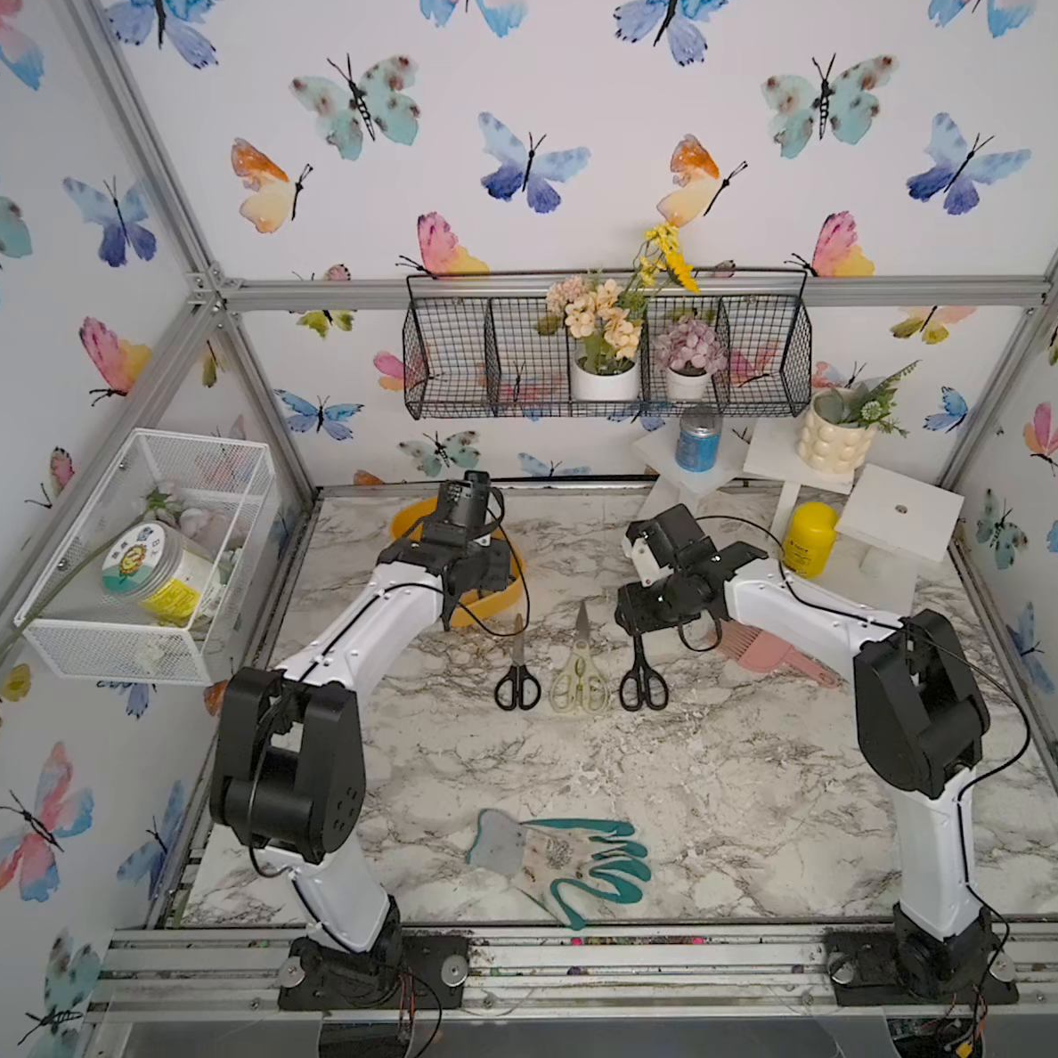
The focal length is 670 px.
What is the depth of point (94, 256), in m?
0.775
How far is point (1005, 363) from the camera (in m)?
1.049
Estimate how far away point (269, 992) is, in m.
0.748
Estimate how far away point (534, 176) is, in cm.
86.9
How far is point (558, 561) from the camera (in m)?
1.141
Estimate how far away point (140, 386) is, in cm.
80.5
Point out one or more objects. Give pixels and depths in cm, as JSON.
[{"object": "cream kitchen scissors", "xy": [581, 681], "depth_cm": 98.3}, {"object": "black handled scissors", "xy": [520, 686], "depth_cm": 98.3}, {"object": "all-black scissors", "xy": [639, 687], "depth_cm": 98.3}, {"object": "cream bubble pot plant", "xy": [834, 439], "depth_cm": 89.1}, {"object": "yellow artificial flower", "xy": [668, 238], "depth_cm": 83.3}, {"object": "white pot beige flowers", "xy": [606, 319], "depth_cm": 82.1}]
